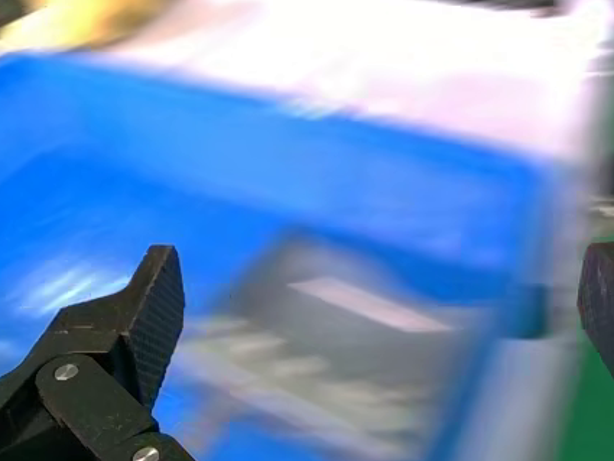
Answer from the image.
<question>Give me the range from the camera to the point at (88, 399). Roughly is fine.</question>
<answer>10 centimeters.</answer>
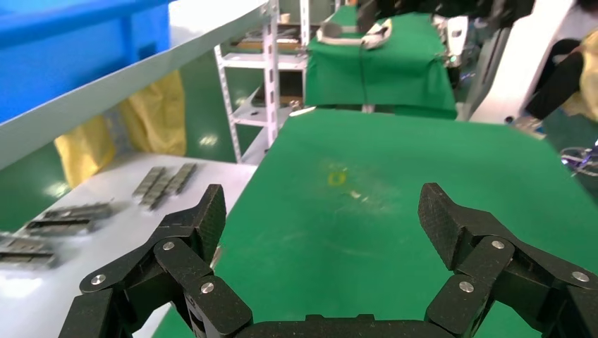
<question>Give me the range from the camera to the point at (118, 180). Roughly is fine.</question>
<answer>73 centimeters.</answer>
